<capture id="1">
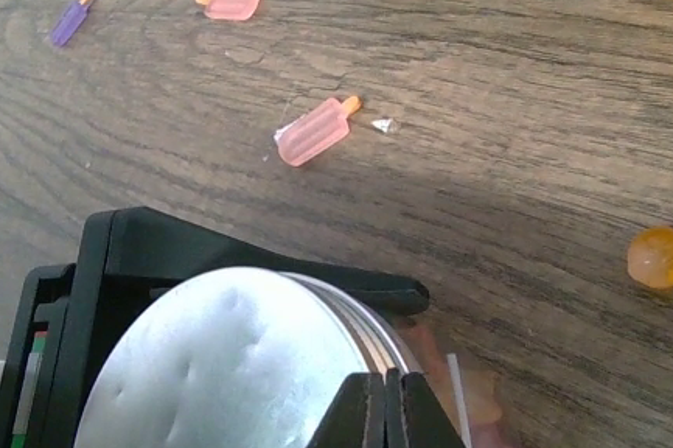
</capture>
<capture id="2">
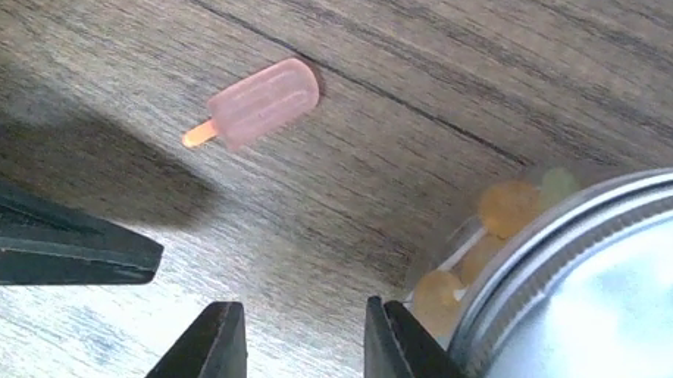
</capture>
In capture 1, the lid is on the left.
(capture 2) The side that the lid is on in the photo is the right.
